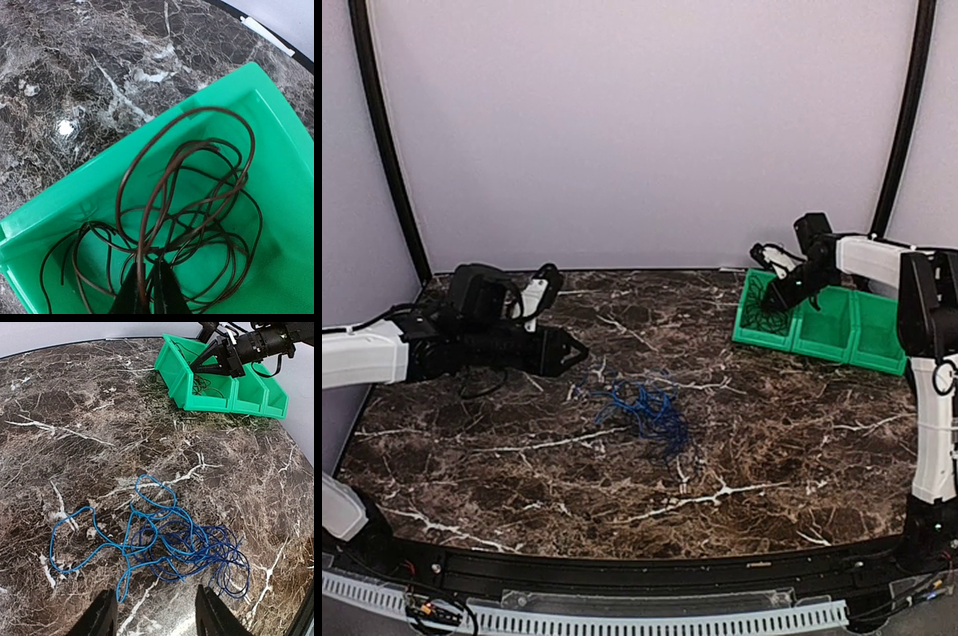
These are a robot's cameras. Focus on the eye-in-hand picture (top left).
Is the green bin near (77, 196) more remote from the camera than point (38, 289)?
No.
Is point (138, 26) less than 40 centimeters out from the lens?
Yes.
Find the depth of point (101, 262). Report lengths in cm. Roughly is fine.
The depth is 14 centimeters.
Give the depth of point (279, 19) relative to the camera. Report lengths in cm. Roughly is fine.
17 centimeters, roughly.
Estimate depth: point (197, 106). Report lengths in cm. Roughly is fine.
8 centimeters or so.
